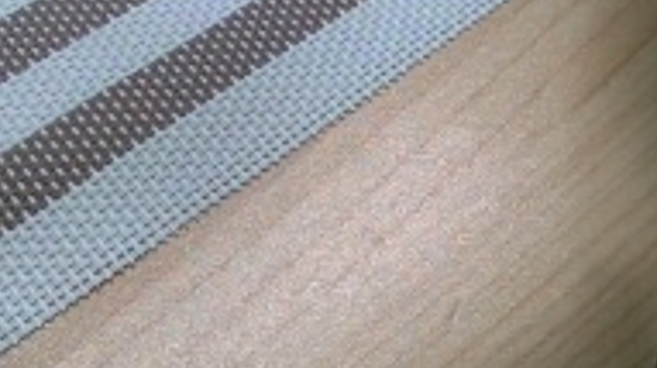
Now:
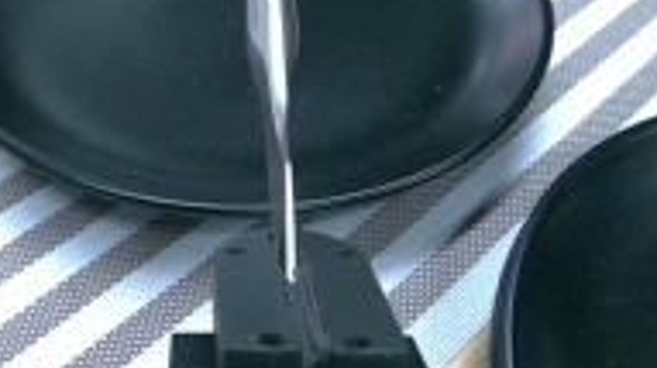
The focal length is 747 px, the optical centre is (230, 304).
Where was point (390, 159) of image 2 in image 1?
out of view
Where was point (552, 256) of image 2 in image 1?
out of view
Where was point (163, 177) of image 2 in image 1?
out of view
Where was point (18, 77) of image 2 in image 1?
out of view
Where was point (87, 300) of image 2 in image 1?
out of view
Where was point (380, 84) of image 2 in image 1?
out of view
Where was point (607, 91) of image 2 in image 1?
out of view
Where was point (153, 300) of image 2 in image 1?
out of view
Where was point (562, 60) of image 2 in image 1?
out of view
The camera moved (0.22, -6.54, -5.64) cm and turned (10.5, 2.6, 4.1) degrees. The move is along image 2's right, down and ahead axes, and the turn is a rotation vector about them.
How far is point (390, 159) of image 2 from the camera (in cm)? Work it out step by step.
Match in image 1: out of view, so can't triangulate
Estimated depth ≈ 22.2 cm
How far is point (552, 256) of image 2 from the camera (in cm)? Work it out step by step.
Match in image 1: out of view, so can't triangulate
Estimated depth ≈ 18.6 cm
